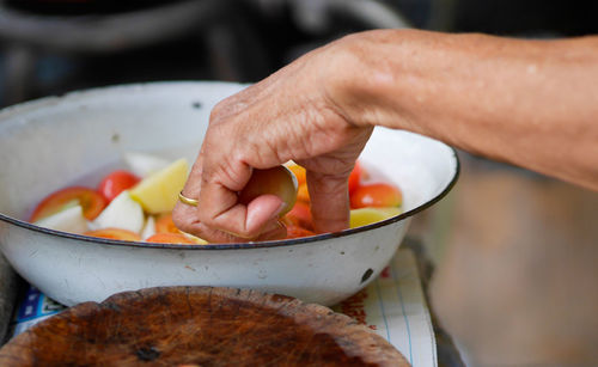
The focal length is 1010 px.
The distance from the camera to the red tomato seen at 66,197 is 62.5 centimeters.
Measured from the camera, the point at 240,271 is 49.4 centimeters away.
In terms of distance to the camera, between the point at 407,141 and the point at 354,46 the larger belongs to the point at 407,141.
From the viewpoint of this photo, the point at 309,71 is 47.5 centimeters away.
